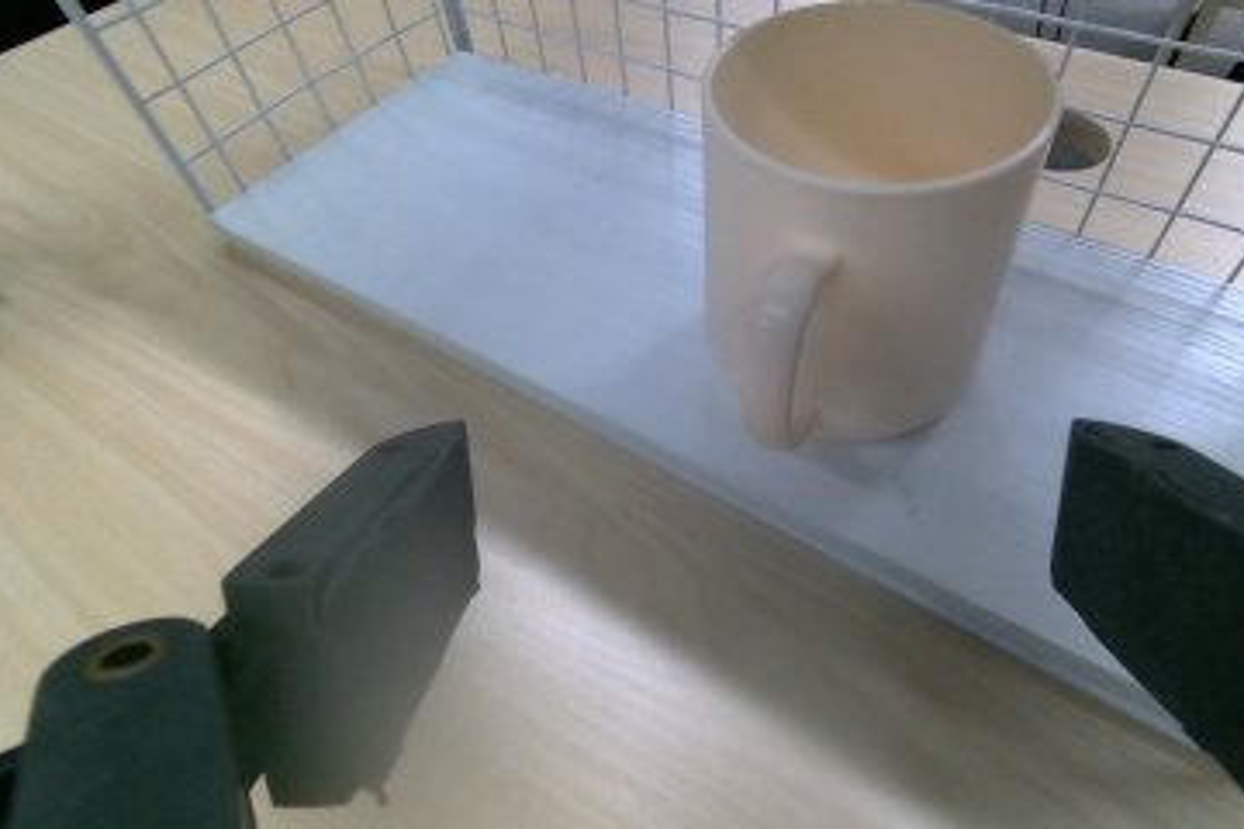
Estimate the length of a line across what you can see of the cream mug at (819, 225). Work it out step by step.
Actual size ≈ 7.3 cm
Endpoints: (705, 228), (1019, 222)
Size in pixels = √((1019 − 705)² + (228 − 222)²) = 314 px
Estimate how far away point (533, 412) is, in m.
0.254
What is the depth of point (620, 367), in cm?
24.4
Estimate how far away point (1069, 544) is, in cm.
9.6
